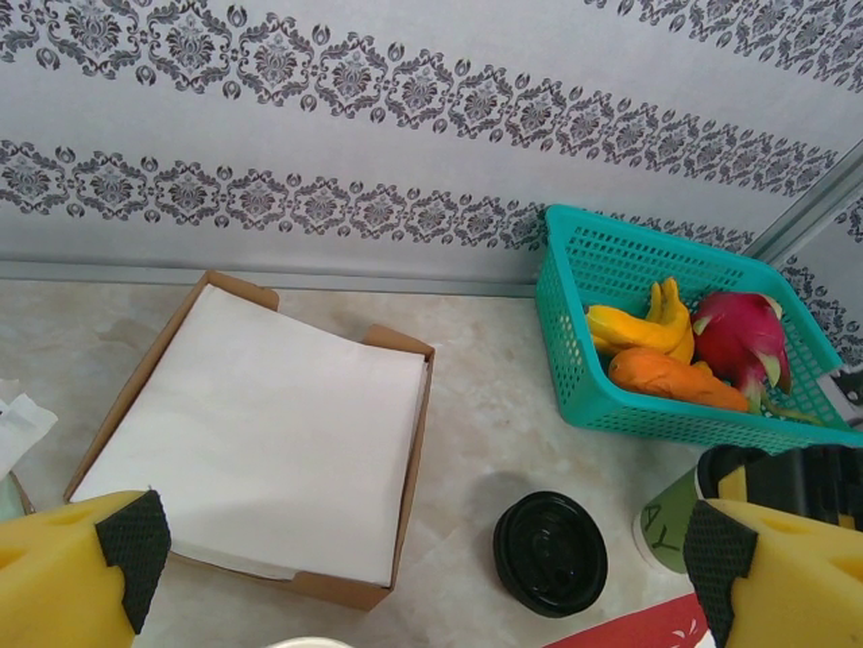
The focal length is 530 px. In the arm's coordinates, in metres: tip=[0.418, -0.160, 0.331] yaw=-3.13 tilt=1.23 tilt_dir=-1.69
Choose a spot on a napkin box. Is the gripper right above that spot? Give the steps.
Napkin box: pixel (358, 594)
Where the gripper would land: below the image
Error right in the image ≈ 0.058 m
Error up in the image ≈ 0.070 m
Image right, in the arm's axes = (cos(yaw), sin(yaw)) = (cos(-3.13), sin(-3.13)) = (-1.000, -0.012)
Image up, in the arm's axes = (-sin(yaw), cos(yaw)) = (0.012, -1.000)
Move = error right · image right + error up · image up = 0.058 · (-1.000, -0.012) + 0.070 · (0.012, -1.000) = (-0.057, -0.071) m
Target = tip + move = (0.418, -0.160) + (-0.057, -0.071) = (0.361, -0.231) m
Distance to move = √((-0.057)² + (-0.071)²) = 0.091 m
Lined up (within 0.02 m)? 0.091 ≥ 0.02, so no
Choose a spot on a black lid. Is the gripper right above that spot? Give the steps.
Black lid: pixel (549, 547)
Where the gripper would land: below the image
Error right in the image ≈ 0.211 m
Error up in the image ≈ 0.123 m
Image right, in the arm's axes = (cos(yaw), sin(yaw)) = (cos(-3.13), sin(-3.13)) = (-1.000, -0.012)
Image up, in the arm's axes = (-sin(yaw), cos(yaw)) = (0.012, -1.000)
Move = error right · image right + error up · image up = 0.211 · (-1.000, -0.012) + 0.123 · (0.012, -1.000) = (-0.210, -0.126) m
Target = tip + move = (0.418, -0.160) + (-0.210, -0.126) = (0.208, -0.286) m
Distance to move = √((-0.210)² + (-0.126)²) = 0.245 m
Lined up (within 0.02 m)? 0.245 ≥ 0.02, so no
